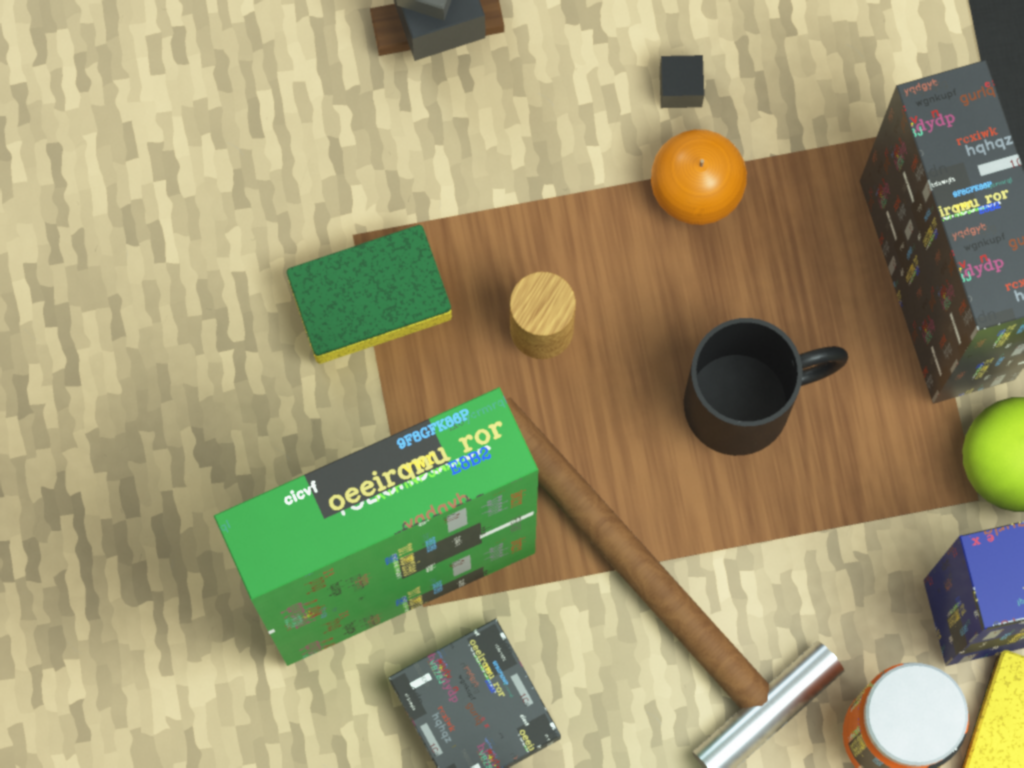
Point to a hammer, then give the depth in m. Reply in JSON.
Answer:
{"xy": [684, 616], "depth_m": 2.149}

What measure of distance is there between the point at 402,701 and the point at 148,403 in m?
0.267

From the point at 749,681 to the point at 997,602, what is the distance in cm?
21.1

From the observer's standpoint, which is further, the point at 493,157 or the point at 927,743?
the point at 493,157

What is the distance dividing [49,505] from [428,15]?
16.20 inches

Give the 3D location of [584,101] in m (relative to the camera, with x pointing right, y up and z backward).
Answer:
(0.049, 0.193, -2.249)

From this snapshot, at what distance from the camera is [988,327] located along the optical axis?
198.8 cm

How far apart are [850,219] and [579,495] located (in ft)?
0.882

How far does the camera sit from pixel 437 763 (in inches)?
83.82

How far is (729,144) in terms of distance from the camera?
7.192 feet

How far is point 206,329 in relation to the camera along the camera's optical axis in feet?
7.271

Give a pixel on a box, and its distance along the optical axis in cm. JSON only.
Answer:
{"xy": [475, 703], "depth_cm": 213.7}

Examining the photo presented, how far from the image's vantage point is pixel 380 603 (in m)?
2.091

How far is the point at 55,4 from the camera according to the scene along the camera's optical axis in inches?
89.13

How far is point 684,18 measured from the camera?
89.03 inches

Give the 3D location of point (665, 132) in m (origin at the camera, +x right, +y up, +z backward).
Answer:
(0.104, 0.171, -2.245)

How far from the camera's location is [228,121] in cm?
224.6

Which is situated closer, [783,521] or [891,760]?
[891,760]
